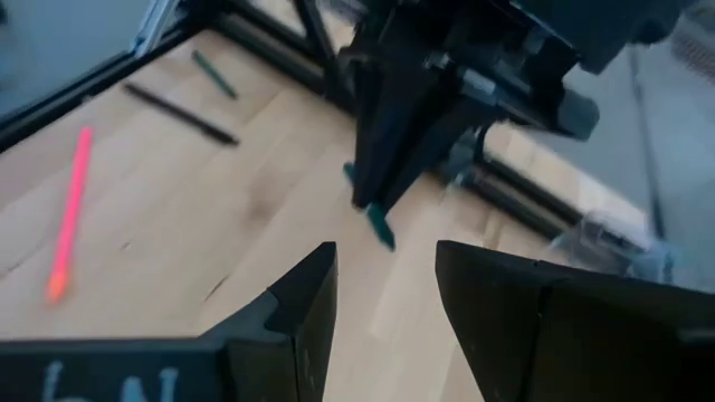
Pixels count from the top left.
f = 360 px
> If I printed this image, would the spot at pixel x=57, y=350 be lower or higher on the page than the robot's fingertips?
lower
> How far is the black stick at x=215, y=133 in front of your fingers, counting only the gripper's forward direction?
31.5 cm
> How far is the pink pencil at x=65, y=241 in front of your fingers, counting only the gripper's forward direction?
17.5 cm
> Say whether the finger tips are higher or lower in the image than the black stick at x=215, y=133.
lower
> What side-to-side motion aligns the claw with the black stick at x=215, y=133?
left by 17.6 cm
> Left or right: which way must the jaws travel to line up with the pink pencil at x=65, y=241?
left
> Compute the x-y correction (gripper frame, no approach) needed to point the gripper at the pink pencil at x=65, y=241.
left by 26.3 cm, down by 8.7 cm
